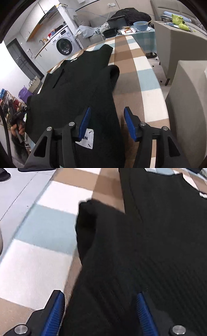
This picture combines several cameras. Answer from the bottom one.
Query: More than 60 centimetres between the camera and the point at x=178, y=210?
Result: nope
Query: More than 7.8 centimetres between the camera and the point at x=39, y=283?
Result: yep
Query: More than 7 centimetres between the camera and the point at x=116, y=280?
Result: yep
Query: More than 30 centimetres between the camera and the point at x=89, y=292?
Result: nope
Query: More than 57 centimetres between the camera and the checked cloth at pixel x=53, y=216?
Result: nope
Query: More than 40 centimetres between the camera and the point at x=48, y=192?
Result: nope
